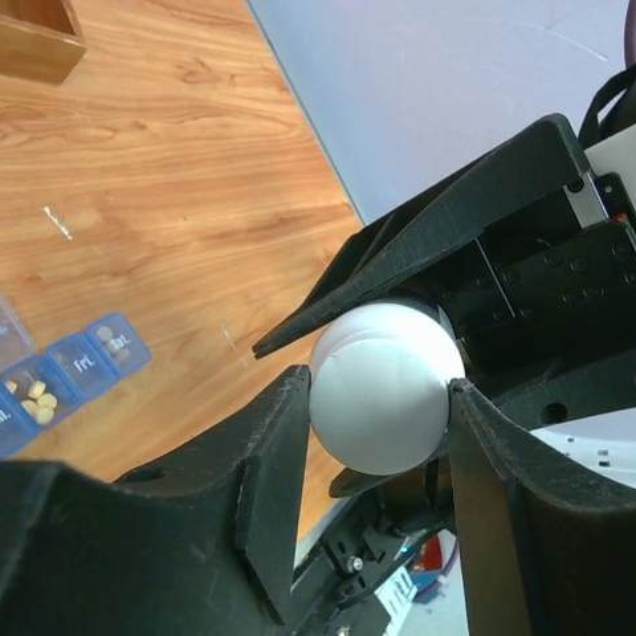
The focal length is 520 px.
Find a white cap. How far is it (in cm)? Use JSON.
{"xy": [384, 363], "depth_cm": 13.9}
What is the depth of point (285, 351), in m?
0.481
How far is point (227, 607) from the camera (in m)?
0.074
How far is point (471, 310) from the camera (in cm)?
20.7
